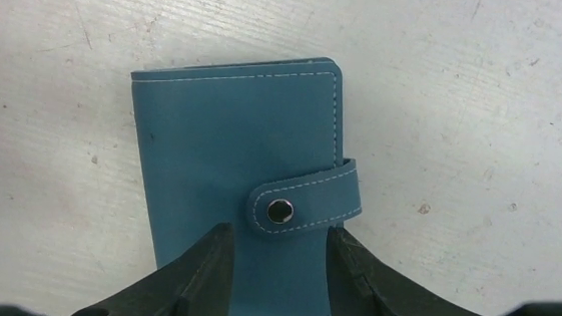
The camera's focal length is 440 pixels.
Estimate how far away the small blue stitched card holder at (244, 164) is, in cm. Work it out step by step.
True size ~ 8.0 cm
Opposite edges: (148, 207), (357, 181)
Size in the image = sqrt((357 - 148)**2 + (207 - 181)**2) = 211 px
Depth = focal length * true size / size in the image = 440 * 8.0 / 211 = 16.7 cm
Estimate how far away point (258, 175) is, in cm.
16.1
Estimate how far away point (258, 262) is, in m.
0.17
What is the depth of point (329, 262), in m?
0.14
